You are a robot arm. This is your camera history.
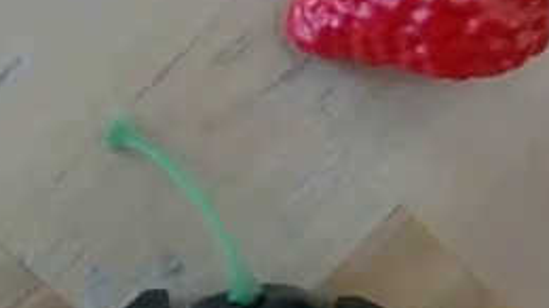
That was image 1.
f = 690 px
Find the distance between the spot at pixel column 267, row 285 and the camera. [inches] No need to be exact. 4 in
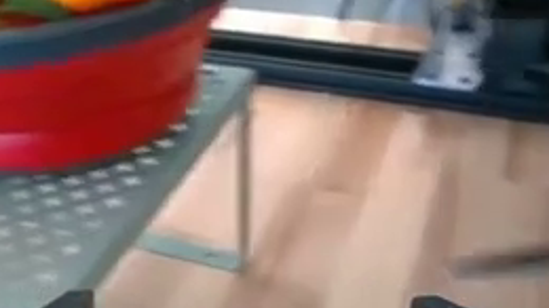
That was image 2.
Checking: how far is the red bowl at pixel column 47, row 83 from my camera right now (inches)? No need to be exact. 9 in
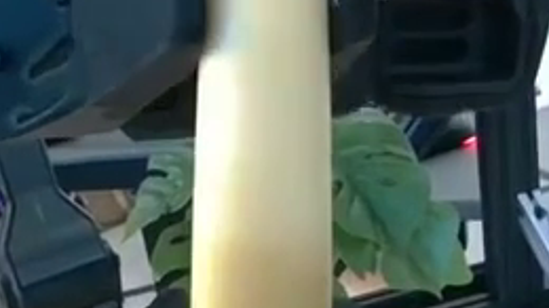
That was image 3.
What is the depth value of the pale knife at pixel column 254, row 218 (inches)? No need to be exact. 3 in
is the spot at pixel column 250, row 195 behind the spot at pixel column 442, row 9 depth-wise nope
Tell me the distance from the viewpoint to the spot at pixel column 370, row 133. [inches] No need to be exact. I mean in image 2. 23 in
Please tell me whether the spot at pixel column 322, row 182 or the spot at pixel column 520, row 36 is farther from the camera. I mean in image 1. the spot at pixel column 322, row 182
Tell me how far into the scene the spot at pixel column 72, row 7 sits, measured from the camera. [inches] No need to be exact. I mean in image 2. 8 in
